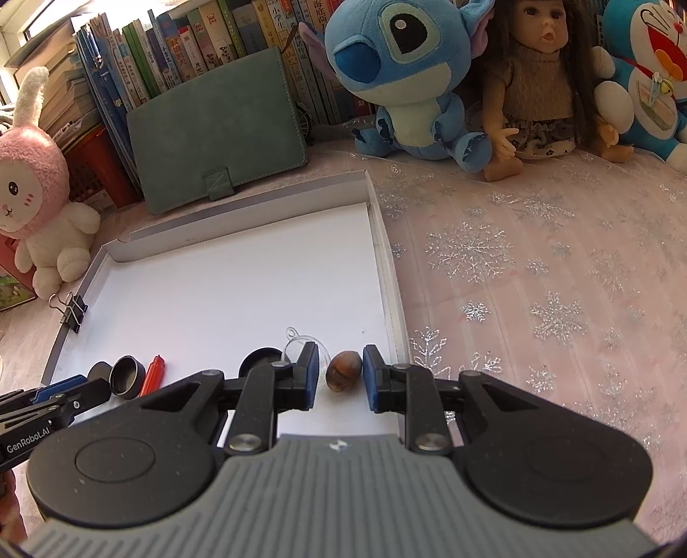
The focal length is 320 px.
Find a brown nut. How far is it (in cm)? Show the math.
Pixel: (342, 370)
Edge pixels: (342, 392), (344, 350)
Size in the image = √((344 - 342)² + (392 - 350)²) = 42 px
Actual size ≈ 2.3 cm
Distance = focal length · actual size / size in the image = 320 · 2.3 / 42 = 17.5 cm
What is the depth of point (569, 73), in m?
0.220
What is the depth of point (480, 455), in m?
0.049
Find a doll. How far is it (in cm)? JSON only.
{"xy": [537, 86], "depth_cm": 23.6}
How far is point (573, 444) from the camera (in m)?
0.046
